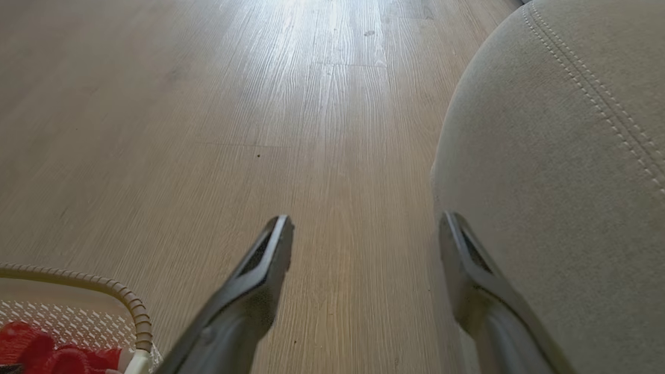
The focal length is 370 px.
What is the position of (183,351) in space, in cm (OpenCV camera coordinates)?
(-2.7, 3.0, 7.2)

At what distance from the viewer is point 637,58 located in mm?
199

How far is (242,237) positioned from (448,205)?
29.8 centimetres

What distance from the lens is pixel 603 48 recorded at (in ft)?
0.71

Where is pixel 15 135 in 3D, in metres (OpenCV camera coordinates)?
(-0.555, -0.091, 0.672)

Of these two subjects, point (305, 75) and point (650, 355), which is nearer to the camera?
point (650, 355)

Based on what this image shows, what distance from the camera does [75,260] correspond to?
509mm

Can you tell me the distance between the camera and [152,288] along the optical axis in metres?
0.48

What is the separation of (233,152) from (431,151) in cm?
34.7

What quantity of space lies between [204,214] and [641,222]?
518 millimetres

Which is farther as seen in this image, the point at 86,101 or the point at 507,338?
the point at 86,101

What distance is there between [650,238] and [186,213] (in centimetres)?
53.9

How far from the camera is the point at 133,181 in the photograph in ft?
1.97

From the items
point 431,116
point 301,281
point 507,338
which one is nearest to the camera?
point 507,338

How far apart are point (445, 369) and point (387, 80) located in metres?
0.59

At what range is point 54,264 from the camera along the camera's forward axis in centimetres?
50.5

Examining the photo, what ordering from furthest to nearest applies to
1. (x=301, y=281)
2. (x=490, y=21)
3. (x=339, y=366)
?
1. (x=490, y=21)
2. (x=301, y=281)
3. (x=339, y=366)

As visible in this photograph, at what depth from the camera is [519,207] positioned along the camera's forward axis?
9.37 inches

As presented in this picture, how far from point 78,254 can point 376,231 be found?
1.309 feet

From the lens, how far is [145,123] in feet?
2.29

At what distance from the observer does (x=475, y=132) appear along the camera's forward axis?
12.07 inches

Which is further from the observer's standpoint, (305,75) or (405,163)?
(305,75)

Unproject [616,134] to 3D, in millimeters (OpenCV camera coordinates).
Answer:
(148, -27, 179)
